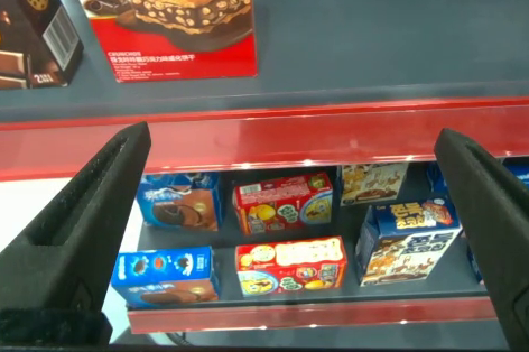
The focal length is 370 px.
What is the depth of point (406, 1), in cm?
28.6
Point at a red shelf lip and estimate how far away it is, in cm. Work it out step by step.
Location: (263, 137)
Endpoints: (262, 110), (265, 168)
Apparent size = √((265 - 262)² + (168 - 110)²) = 58 px
Physical size ≈ 3.8 cm
Distance = focal length × physical size / apparent size = 370 × 3.8 / 58 = 24.2 cm
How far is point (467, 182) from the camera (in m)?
0.107
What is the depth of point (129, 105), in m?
0.226
